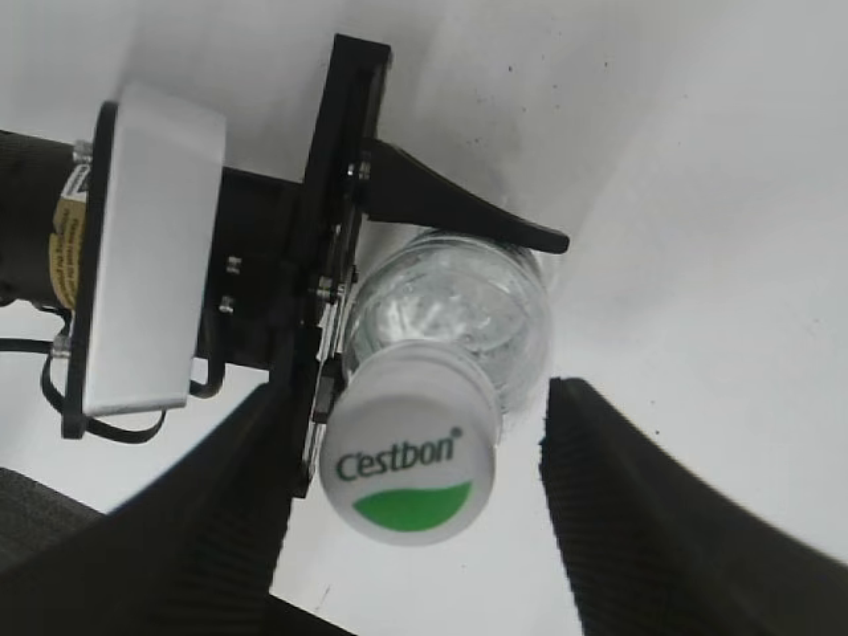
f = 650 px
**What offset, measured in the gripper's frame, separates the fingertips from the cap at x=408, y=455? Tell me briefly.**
Approximately 0.2 centimetres left, 0.0 centimetres down and 0.7 centimetres back.

